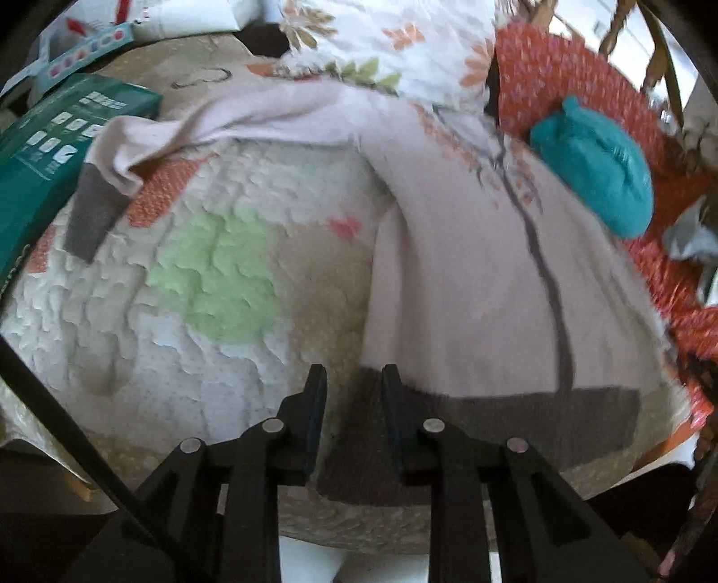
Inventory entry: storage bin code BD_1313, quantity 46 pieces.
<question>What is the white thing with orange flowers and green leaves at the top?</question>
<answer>a floral pillow</answer>
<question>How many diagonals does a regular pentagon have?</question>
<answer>five</answer>
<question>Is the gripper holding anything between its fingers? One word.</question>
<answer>No</answer>
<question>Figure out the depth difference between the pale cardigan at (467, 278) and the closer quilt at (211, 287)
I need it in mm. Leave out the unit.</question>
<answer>54</answer>
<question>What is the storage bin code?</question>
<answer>BD_1313</answer>
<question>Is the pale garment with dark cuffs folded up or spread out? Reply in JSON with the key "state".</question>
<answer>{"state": "spread out"}</answer>
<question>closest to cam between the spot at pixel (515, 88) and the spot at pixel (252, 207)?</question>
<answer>spot at pixel (252, 207)</answer>
